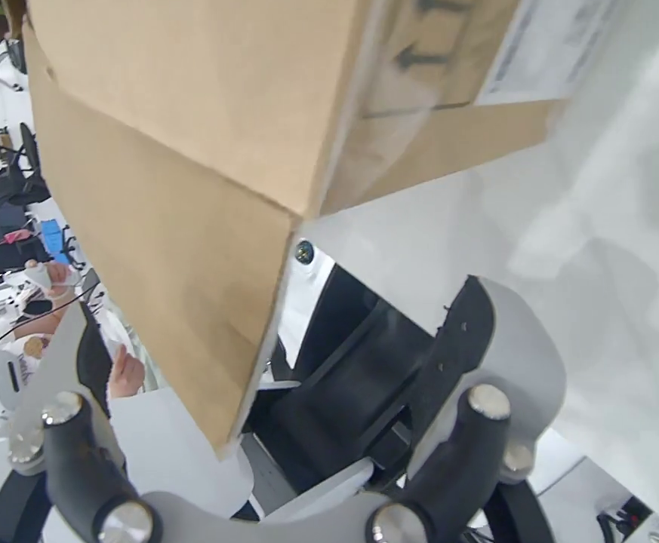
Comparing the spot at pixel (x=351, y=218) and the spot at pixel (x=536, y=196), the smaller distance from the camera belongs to the spot at pixel (x=536, y=196).
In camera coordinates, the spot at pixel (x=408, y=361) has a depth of 65 cm.
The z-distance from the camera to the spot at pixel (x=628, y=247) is 18 cm.
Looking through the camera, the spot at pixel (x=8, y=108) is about 325 cm away.
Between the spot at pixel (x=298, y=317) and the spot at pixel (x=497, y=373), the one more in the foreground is the spot at pixel (x=497, y=373).
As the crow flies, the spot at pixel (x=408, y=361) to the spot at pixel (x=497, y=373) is 60 cm.
